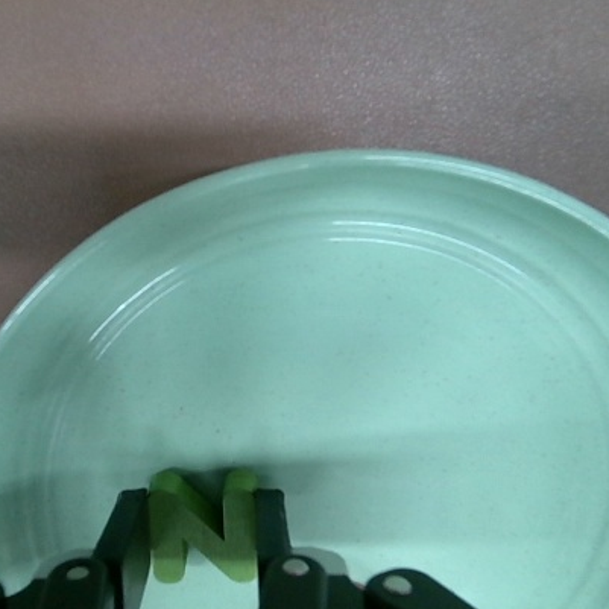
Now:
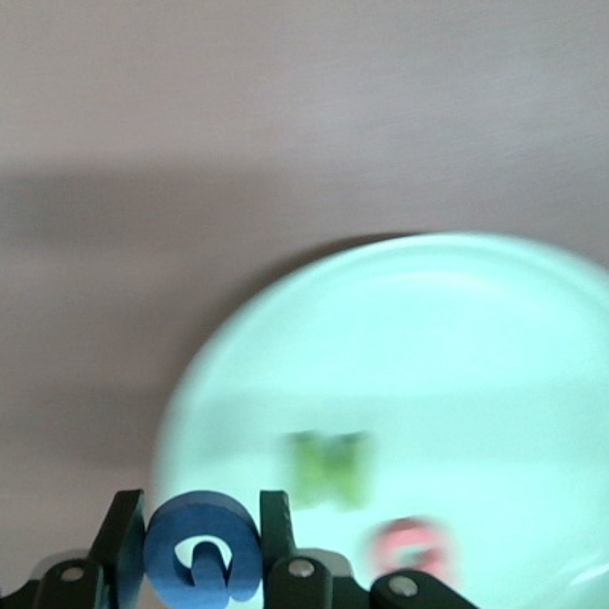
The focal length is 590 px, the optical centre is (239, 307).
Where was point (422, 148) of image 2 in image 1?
[316, 24]
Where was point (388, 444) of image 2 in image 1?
[295, 482]
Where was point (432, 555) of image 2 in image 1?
out of view
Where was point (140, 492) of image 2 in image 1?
on the gripper
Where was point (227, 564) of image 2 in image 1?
moved
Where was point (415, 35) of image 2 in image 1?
out of view
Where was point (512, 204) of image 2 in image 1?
[463, 111]
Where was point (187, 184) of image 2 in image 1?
out of view
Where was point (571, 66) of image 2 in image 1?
out of view
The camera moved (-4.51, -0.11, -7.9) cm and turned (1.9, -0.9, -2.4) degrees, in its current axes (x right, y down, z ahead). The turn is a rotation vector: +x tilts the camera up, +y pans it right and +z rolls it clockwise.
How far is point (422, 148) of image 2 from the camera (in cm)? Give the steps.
In image 1: (316, 24)
Lens distortion: small
Without the rotation = (316, 24) rotated by (-1.9, 0.9, 2.4) degrees = (335, 51)
Disparity in y = 51 - 148 = -97 px
Pixels from centre = 51 - 307 = -256 px
Depth = (focal length × move down - pixels from centre × move ahead) / disparity = (590 × (-0.11) - (-256) × (-7.9)) / (-97) = (-64.9 - 2022.4) / (-97) = -2087.3 / (-97) = 21.5 cm
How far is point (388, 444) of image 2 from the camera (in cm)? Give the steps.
In image 1: (295, 482)
Lens distortion: small
Without the rotation = (295, 482) rotated by (-1.9, 0.9, 2.4) degrees = (297, 506)
Disparity in x = 297 - 388 = -91 px
Pixels from centre = 297 - 239 = 58 px
Depth = (focal length × move right - pixels from centre × move ahead) / disparity = (590 × (-4.51) - 58 × (-7.9)) / (-91) = (-2660.9 - (-458.2)) / (-91) = -2202.7 / (-91) = 24.2 cm
